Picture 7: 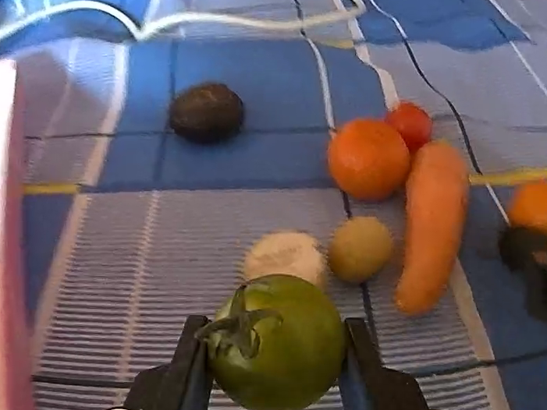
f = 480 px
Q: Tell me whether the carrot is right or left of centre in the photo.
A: right
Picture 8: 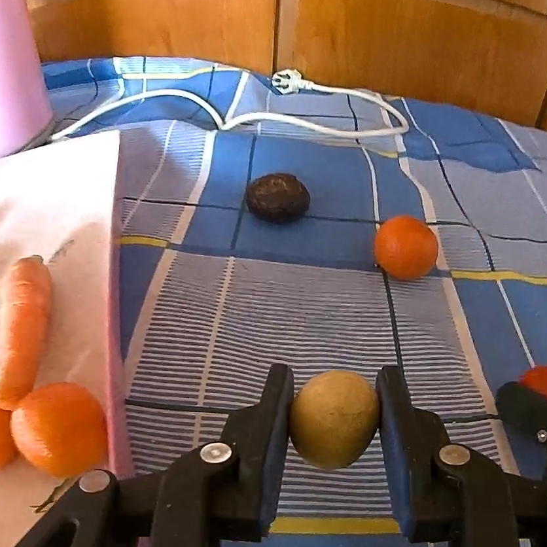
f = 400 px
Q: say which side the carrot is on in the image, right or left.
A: left
